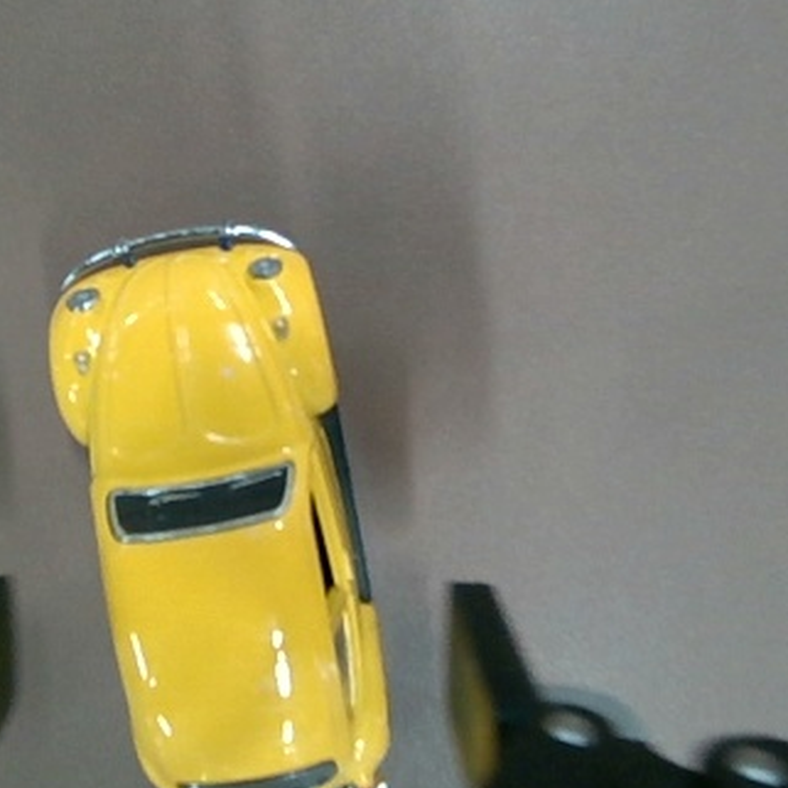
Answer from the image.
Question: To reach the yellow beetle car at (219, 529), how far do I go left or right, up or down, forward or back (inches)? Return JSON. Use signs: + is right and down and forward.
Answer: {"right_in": -0.1, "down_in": -0.9, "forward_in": -0.7}

